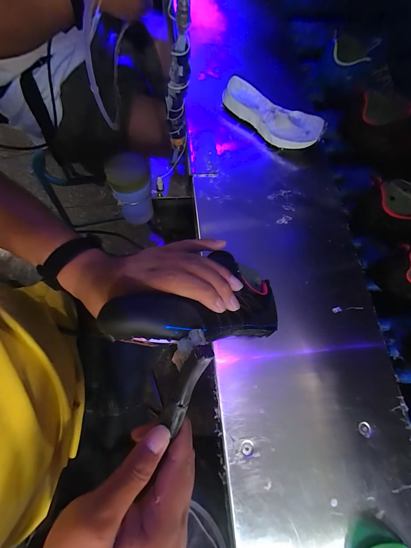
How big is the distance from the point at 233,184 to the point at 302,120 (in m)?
0.166

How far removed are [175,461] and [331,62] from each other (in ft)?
2.176

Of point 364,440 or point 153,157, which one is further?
point 153,157

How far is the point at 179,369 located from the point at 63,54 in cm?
61.8

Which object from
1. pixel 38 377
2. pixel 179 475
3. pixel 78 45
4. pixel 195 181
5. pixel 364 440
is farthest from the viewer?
pixel 78 45

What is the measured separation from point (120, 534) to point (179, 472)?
0.047m

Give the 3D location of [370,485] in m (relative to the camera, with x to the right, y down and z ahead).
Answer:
(0.192, 0.247, 0.290)

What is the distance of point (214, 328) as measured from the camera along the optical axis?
0.214 m

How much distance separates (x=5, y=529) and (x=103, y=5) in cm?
74.5

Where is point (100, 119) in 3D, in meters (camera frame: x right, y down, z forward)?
(-0.217, -0.321, 0.516)

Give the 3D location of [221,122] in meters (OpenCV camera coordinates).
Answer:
(0.029, -0.272, 0.447)

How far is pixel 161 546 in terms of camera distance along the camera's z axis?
15.5 cm

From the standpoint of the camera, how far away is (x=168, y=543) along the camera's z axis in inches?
6.17

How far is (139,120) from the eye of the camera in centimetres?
53.2

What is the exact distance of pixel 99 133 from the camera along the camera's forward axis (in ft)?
1.734

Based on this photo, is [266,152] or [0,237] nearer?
[0,237]

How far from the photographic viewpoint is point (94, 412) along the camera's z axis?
1.188 ft

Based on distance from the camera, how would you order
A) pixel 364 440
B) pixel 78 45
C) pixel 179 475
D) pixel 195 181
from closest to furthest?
pixel 179 475 < pixel 364 440 < pixel 195 181 < pixel 78 45

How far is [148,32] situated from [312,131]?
0.507 metres

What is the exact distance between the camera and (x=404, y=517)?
0.930ft

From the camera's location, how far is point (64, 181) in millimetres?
755

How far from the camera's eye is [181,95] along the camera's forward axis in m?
0.319
